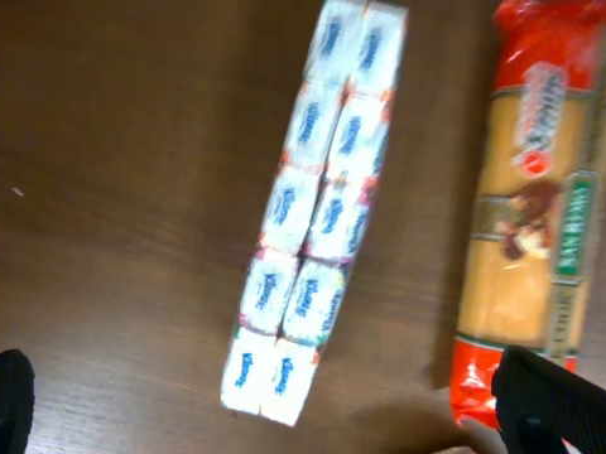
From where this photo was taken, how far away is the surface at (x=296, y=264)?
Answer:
263 millimetres.
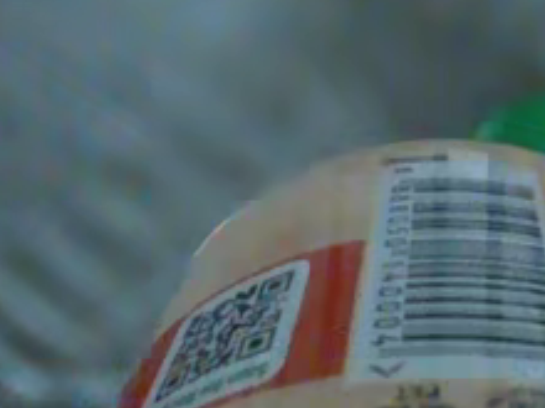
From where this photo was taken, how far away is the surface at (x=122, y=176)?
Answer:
332 millimetres.
